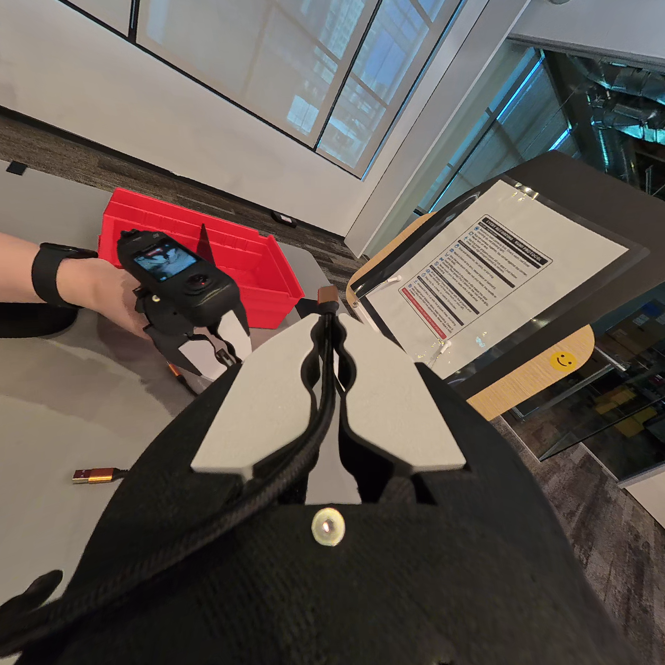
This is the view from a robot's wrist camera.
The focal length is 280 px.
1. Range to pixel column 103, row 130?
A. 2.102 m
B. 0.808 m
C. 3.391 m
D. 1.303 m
A.
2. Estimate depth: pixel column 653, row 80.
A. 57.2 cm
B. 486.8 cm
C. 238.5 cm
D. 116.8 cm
C.
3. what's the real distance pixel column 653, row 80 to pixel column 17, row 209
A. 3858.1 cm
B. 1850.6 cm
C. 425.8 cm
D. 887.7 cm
C.
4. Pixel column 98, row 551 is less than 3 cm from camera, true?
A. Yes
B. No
B.
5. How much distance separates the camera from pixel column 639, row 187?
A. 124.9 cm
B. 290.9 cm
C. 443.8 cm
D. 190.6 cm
C.
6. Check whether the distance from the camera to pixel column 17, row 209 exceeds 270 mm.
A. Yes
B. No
A.
